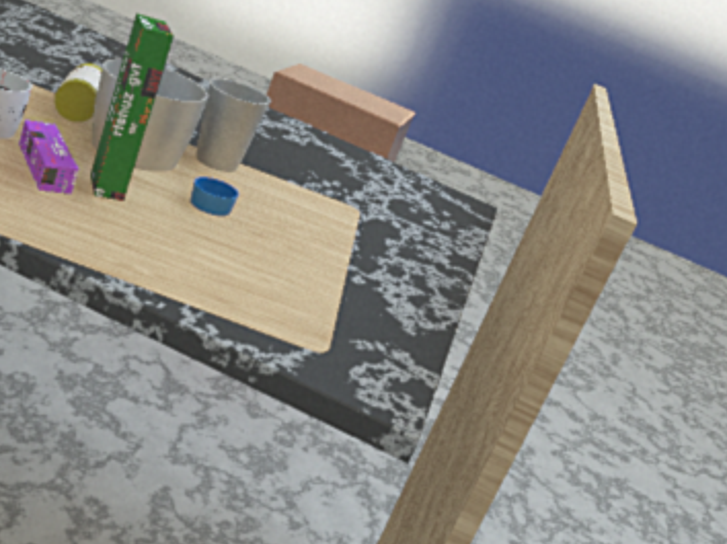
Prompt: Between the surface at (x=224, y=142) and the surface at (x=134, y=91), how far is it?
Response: 10 in

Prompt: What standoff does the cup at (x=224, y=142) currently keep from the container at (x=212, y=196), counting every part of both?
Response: 4 in

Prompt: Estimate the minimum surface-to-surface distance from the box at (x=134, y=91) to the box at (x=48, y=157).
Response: 1 in

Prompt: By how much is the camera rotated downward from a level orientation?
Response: 23°

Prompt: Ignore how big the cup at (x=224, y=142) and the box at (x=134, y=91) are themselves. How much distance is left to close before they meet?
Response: 6 in

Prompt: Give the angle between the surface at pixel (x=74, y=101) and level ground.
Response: 90°

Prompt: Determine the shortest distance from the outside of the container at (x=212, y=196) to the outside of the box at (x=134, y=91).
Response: 3 in

